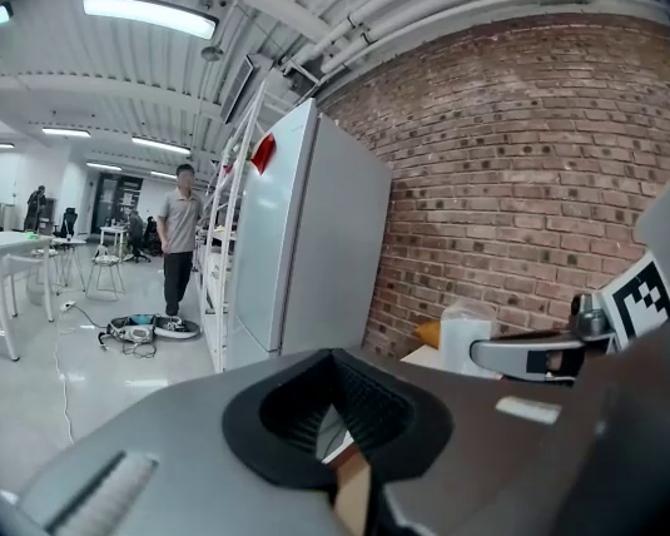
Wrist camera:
Depth to point (253, 95), please. -> around 60.7 inches
I need to know: is point (470, 195) nearer the camera than point (236, 120) is? -> yes
Depth check: is point (218, 172) in front of point (252, 228) from the camera's point of view? -> no
Along the viewing direction, how far away is point (266, 316)? -> around 22.4 inches
Q: distance between point (470, 195) and point (218, 172)? -> around 108.2 inches
